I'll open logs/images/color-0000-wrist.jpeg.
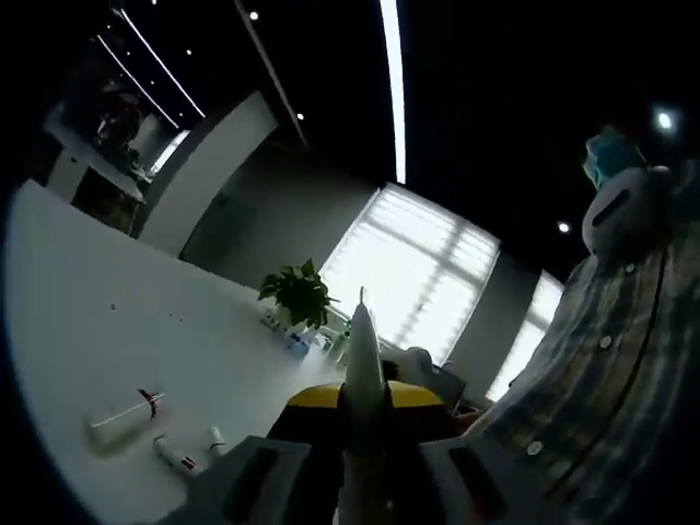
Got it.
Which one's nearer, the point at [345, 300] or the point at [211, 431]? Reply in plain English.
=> The point at [211, 431] is the nearer one.
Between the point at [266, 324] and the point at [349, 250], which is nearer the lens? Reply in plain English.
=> The point at [266, 324] is closer.
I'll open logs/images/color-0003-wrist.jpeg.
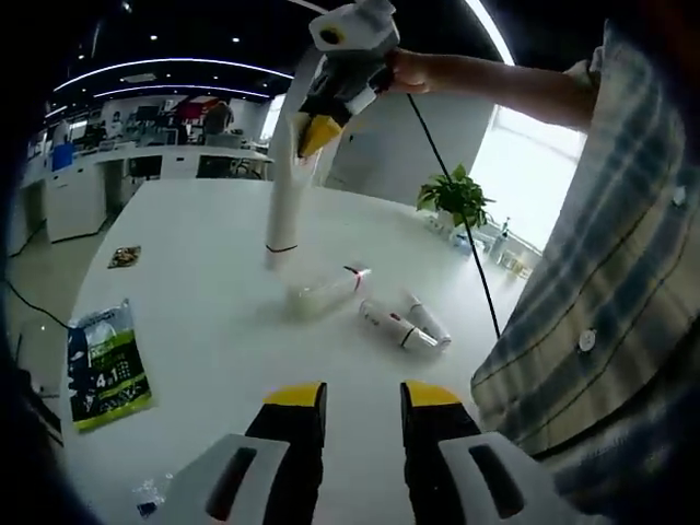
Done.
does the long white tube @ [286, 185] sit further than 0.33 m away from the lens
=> No
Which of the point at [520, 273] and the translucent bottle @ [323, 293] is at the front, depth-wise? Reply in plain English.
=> The translucent bottle @ [323, 293] is closer.
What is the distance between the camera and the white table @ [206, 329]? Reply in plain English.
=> About 0.22 m from the camera.
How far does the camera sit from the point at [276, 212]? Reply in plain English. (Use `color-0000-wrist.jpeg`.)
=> Roughly 2.84 m.
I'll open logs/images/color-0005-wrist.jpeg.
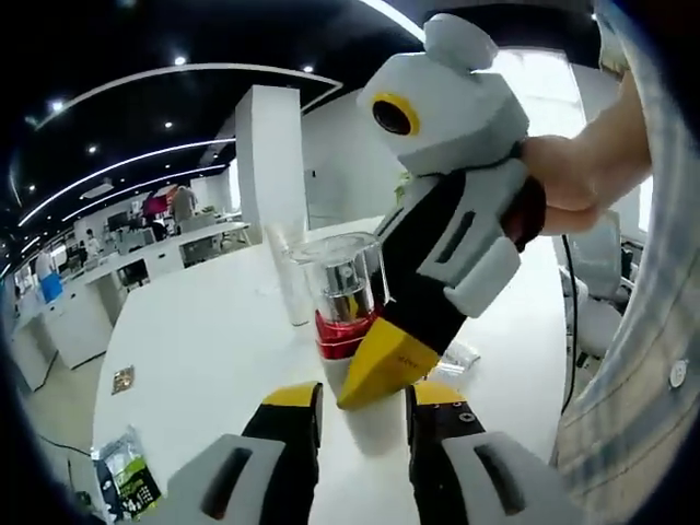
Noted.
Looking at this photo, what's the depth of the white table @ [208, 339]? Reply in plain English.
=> Its depth is about 0.33 m.
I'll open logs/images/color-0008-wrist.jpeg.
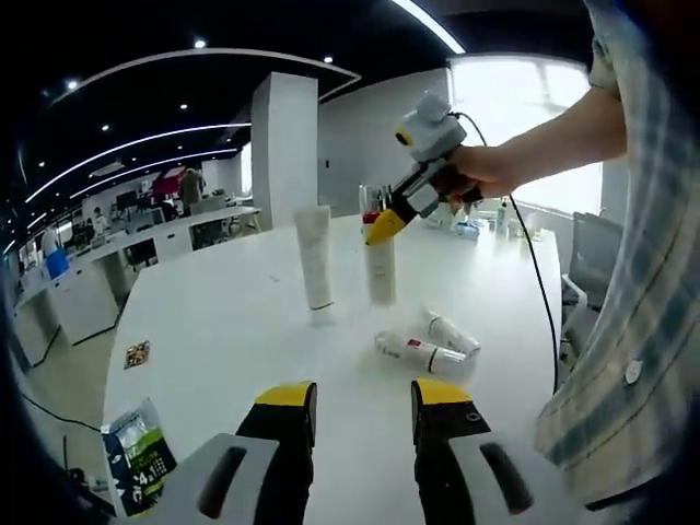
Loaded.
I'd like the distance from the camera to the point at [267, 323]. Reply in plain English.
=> Roughly 0.37 m.
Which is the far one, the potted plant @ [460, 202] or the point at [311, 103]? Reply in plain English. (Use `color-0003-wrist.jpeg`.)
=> Farther: the potted plant @ [460, 202]
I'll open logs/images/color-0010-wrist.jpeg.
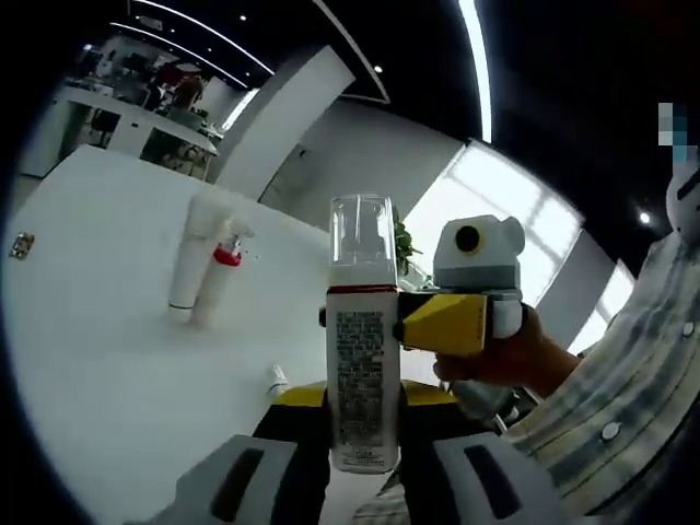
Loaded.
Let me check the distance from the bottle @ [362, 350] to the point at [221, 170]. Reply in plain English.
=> About 2.74 m.
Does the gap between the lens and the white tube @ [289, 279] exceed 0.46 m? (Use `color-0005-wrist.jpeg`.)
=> No
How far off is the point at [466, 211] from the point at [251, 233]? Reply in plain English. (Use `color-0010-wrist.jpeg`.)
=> About 2.42 m apart.
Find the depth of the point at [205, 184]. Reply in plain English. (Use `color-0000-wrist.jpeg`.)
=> 2.09 m or so.
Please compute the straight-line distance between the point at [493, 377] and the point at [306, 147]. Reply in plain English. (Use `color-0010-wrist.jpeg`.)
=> Around 3.69 m, point to point.
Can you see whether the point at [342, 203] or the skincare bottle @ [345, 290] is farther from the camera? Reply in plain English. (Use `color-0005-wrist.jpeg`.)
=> The point at [342, 203], it's more distant.
